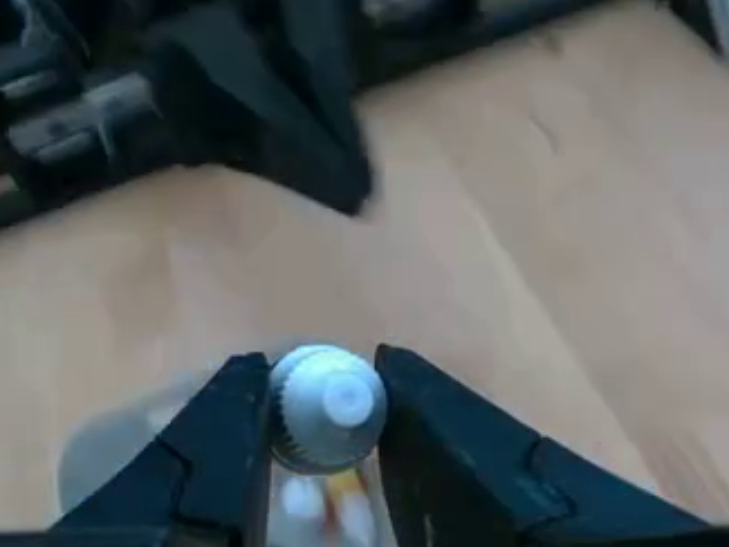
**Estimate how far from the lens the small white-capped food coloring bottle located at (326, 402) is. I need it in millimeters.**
93 mm or so.

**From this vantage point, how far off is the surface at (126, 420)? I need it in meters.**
I'd estimate 0.307 m.

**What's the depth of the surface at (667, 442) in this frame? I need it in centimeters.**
35.8 cm from the camera.

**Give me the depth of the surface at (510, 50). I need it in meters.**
It's roughly 0.505 m from the lens.

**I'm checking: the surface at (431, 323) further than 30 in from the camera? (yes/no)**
no

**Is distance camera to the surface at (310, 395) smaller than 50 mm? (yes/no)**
no

